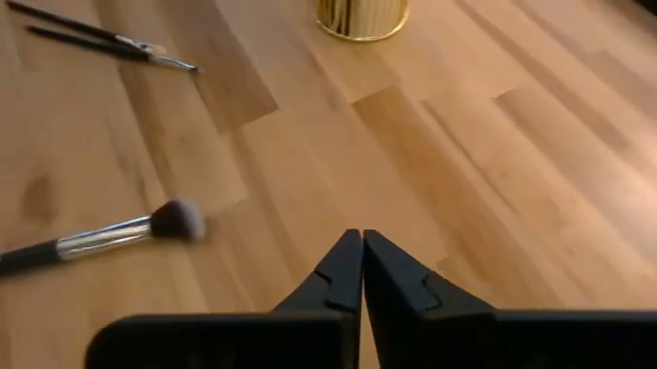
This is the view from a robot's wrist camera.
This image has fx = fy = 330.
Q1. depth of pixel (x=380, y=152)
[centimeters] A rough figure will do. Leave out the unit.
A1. 21

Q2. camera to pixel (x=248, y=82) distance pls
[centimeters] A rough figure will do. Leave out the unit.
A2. 23

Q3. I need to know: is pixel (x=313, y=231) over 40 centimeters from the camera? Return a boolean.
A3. False

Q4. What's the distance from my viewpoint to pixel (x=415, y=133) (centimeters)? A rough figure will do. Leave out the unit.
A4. 22

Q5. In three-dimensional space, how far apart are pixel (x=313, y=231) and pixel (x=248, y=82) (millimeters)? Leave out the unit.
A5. 119

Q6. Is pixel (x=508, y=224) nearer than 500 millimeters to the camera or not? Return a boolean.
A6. True

